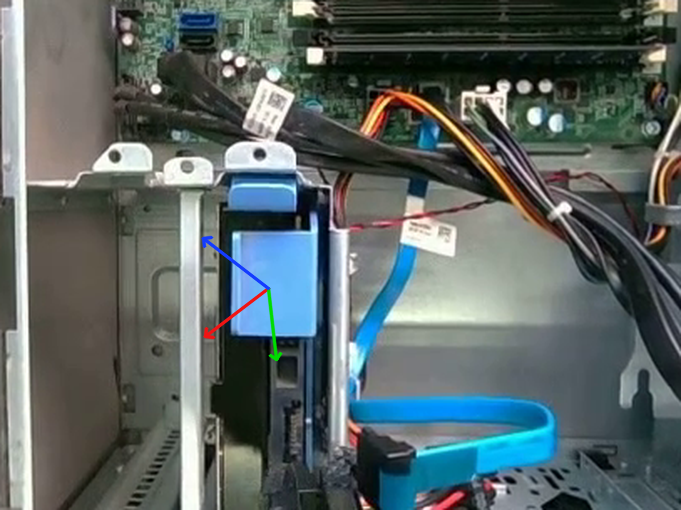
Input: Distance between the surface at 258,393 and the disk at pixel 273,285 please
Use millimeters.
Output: 30 mm
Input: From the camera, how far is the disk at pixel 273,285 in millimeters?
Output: 164 mm
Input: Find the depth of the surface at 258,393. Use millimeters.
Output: 171 mm
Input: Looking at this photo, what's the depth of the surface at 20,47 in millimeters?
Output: 146 mm
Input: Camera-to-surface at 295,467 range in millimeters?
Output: 167 mm
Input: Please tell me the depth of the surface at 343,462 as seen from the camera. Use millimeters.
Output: 172 mm
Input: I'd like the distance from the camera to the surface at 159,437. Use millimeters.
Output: 294 mm
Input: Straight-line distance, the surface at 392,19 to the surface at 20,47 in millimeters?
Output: 180 mm
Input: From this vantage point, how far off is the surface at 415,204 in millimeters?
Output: 263 mm
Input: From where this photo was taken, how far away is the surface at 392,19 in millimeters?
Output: 288 mm
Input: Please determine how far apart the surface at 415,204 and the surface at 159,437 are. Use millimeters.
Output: 153 mm
